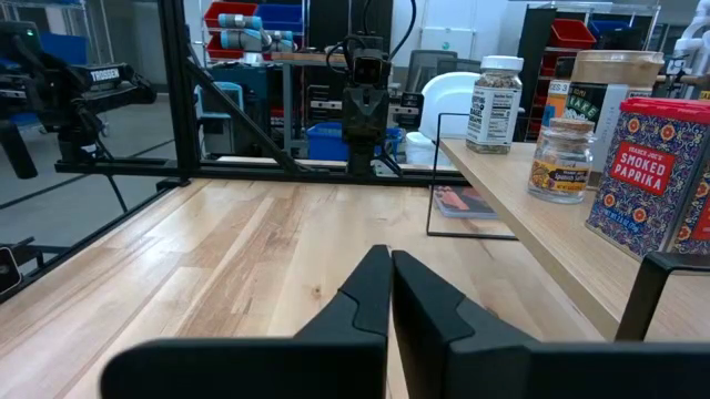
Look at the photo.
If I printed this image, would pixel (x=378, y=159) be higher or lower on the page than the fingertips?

higher

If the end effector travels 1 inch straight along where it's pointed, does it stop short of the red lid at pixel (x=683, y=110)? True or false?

true

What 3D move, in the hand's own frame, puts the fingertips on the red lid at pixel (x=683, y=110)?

right: 145 millimetres, up: 37 millimetres, forward: 79 millimetres

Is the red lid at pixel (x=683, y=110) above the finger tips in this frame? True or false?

true

